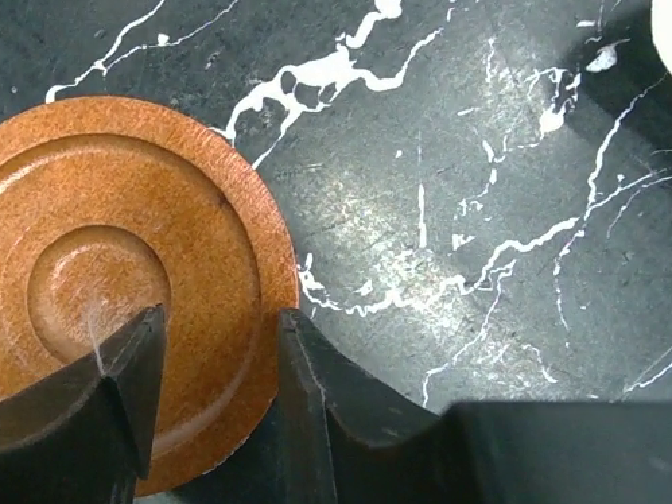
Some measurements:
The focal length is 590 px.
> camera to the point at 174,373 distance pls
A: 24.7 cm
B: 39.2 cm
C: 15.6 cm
C
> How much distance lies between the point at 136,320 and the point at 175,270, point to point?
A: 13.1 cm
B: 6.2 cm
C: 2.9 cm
C
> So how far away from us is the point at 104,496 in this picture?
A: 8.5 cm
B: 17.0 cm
A
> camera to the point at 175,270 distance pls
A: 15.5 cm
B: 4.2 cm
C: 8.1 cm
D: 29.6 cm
A
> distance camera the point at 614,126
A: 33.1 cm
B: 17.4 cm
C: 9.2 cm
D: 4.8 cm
B
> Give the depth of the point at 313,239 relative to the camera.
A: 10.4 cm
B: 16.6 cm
B
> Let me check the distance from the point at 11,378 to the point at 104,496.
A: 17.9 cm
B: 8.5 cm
B
